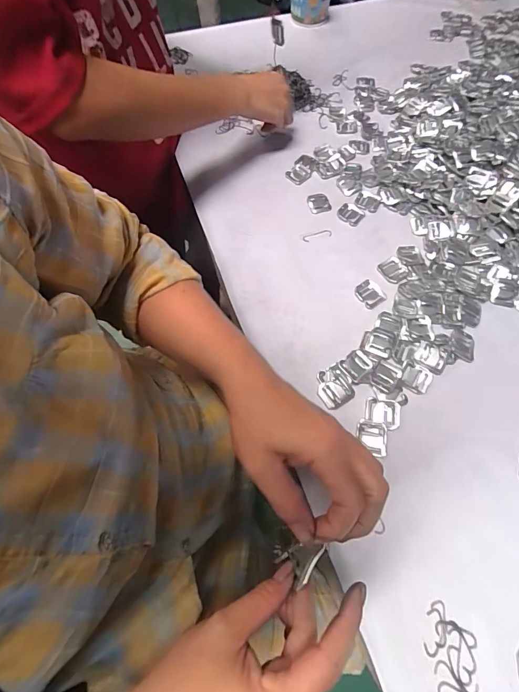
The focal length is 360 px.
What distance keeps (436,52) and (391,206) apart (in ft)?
1.474

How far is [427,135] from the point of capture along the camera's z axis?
1.746ft

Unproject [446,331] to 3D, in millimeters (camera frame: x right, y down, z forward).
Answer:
(228, -23, 415)

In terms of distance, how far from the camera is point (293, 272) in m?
0.469

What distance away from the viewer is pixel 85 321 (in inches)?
9.64

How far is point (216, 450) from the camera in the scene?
0.416 m

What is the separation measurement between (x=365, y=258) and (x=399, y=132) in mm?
270

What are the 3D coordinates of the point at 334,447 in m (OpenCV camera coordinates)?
(0.050, 0.060, 0.234)

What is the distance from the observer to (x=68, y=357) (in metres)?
0.228

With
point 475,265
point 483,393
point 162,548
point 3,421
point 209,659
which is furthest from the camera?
point 475,265

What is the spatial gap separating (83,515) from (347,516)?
0.155 metres

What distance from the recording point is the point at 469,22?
2.216 feet

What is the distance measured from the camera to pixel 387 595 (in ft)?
1.092

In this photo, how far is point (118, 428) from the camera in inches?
9.78

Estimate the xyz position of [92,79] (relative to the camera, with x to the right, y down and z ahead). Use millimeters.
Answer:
(-147, -243, 314)

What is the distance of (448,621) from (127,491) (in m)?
0.286

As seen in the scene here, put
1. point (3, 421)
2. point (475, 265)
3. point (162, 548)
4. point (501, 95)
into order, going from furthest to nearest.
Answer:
1. point (501, 95)
2. point (475, 265)
3. point (162, 548)
4. point (3, 421)

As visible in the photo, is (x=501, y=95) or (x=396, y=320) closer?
(x=396, y=320)

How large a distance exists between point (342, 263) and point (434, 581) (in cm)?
34.9

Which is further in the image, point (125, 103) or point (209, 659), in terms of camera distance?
point (125, 103)

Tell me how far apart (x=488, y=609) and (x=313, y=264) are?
387 mm

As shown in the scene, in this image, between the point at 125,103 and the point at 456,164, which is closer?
the point at 125,103

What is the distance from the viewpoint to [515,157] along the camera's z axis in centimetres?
44.0
